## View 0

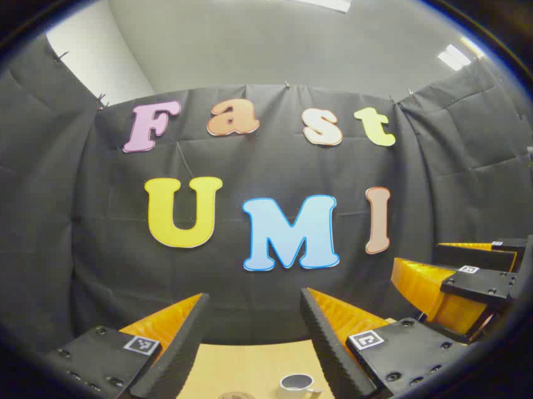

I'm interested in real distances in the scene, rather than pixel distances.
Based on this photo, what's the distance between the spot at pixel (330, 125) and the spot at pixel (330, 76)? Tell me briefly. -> ~1770 mm
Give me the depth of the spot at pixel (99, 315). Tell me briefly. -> I'd say 611 mm.
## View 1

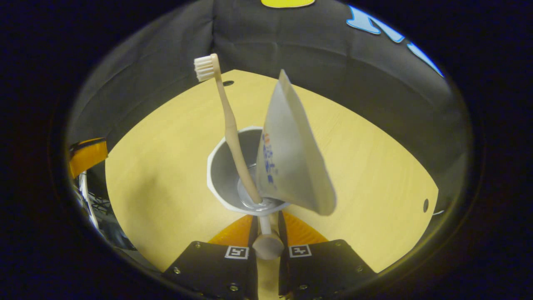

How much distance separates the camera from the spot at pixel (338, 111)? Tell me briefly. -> Depth: 359 mm.
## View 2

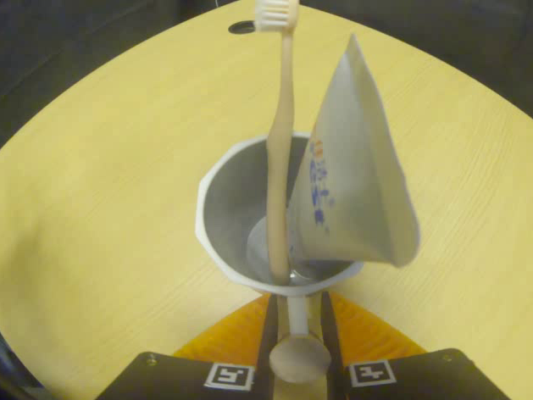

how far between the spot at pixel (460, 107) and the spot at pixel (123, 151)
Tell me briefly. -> Roughly 414 mm.
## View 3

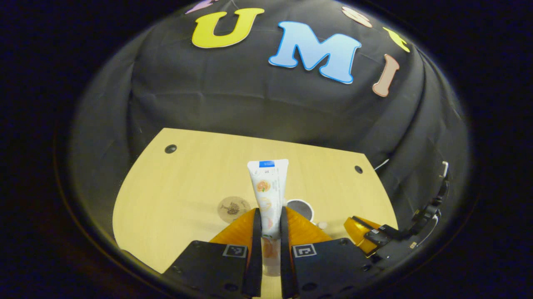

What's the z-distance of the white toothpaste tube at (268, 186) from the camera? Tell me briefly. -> It's roughly 120 mm from the lens.
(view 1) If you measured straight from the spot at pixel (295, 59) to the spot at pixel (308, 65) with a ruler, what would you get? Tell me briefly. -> It comes to 66 mm.
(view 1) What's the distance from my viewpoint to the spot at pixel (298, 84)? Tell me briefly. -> It's 473 mm away.
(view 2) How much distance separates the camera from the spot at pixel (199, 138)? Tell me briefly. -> Estimated at 270 mm.
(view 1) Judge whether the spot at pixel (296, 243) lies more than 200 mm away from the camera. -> no
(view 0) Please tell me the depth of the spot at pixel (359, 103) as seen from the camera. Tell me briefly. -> About 967 mm.
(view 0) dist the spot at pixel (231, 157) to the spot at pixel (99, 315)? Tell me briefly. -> That's roughly 1226 mm.
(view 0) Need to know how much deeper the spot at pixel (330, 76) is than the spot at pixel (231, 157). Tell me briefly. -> Something like 1145 mm.
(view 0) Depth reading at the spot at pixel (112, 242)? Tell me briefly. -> About 697 mm.
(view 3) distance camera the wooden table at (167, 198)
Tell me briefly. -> I'd estimate 320 mm.
